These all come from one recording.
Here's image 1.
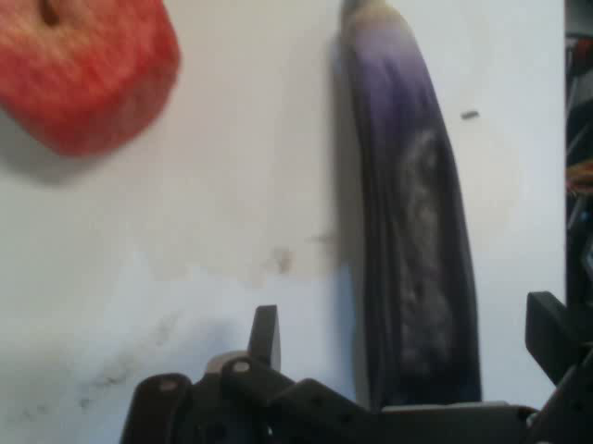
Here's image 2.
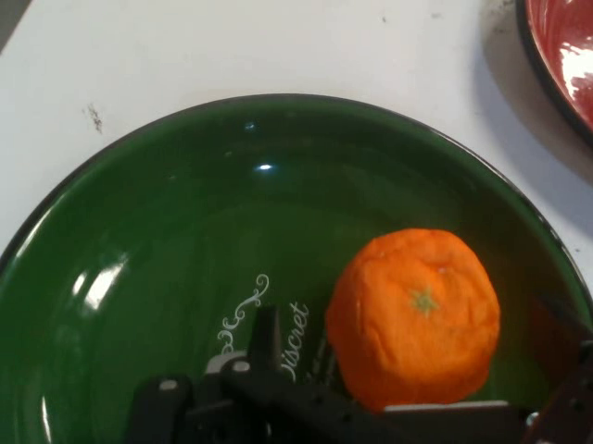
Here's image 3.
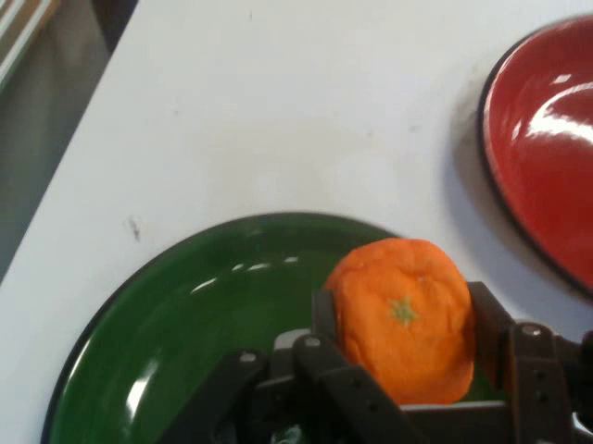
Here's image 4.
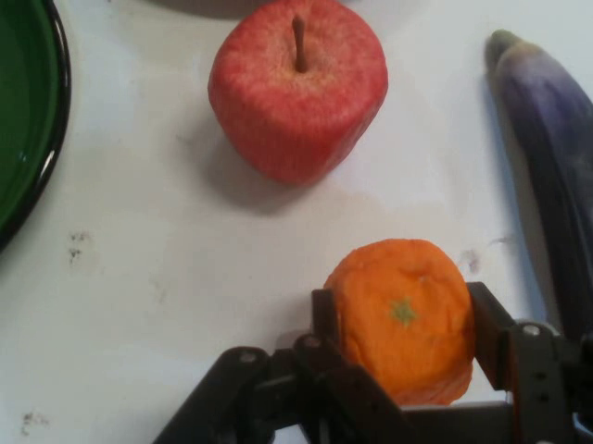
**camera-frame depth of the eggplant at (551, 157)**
The eggplant at (551, 157) lies at roughly 9.8in from the camera.

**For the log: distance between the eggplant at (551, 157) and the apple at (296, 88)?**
distance from the eggplant at (551, 157) to the apple at (296, 88) is roughly 4.7in

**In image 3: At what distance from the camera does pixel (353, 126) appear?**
From where the picture was taken, pixel (353, 126) is about 14.8in away.

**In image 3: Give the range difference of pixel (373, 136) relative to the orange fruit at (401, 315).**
From the camera, pixel (373, 136) is more distant than the orange fruit at (401, 315) by 8.2in.

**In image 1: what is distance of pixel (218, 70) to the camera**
From the lens, pixel (218, 70) is about 9.3in away.

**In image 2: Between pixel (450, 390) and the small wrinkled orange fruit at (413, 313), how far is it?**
The direct distance between the small wrinkled orange fruit at (413, 313) and pixel (450, 390) works out to 1.1in.

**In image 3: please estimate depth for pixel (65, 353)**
Pixel (65, 353) is at a depth of 11.6in.

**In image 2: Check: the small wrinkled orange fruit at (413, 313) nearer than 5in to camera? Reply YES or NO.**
NO

